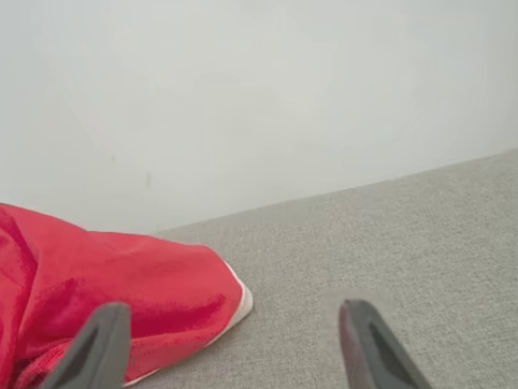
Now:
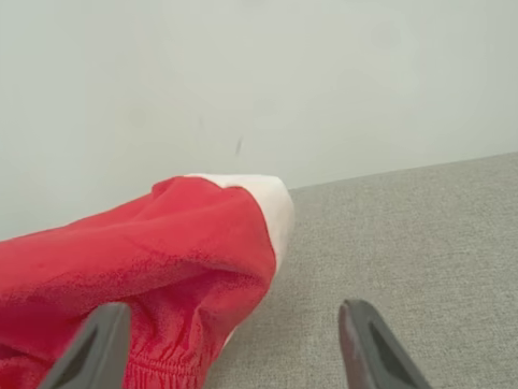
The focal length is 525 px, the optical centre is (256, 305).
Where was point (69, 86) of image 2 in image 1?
out of view
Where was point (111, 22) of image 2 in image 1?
[9, 65]
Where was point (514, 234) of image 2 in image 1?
[387, 259]
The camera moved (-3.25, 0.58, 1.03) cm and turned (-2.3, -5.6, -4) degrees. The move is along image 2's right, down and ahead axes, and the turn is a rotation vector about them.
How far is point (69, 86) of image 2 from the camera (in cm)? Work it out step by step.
In image 1: out of view, so can't triangulate
Depth by eye: about 55.5 cm
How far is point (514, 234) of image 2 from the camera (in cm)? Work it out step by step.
In image 1: (387, 259)
Lens distortion: small
Corrected for the turn = (387, 259) rotated by (2.3, 5.6, 4) degrees = (447, 247)
Parallax in x = 447 - 514 = -67 px
Pixels from centre = 447 - 256 = 191 px
Depth = (focal length * move right - pixels from centre * move ahead) / parallax = (525 * (-3.25) - 191 * 1.03) / (-67) = (-1706.25 - 196.73) / (-67) = -1902.98 / (-67) = 28.4 cm
